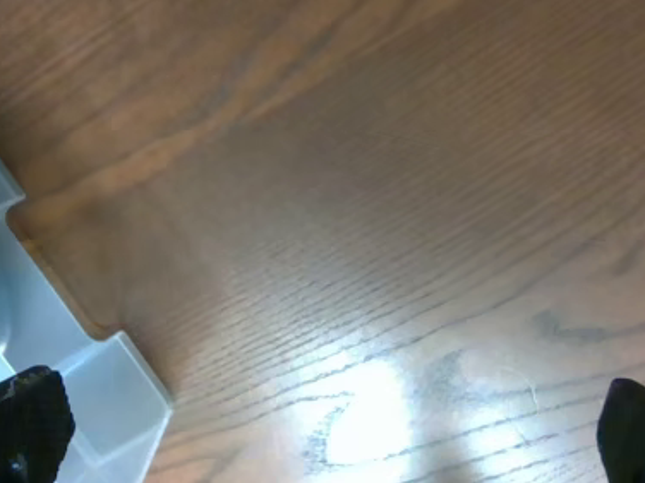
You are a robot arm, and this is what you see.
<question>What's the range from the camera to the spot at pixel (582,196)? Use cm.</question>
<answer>30.9</answer>
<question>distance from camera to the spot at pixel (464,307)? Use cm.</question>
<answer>33.1</answer>
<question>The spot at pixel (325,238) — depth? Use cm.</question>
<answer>33.0</answer>
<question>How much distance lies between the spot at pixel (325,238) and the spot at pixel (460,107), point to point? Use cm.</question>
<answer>10.7</answer>
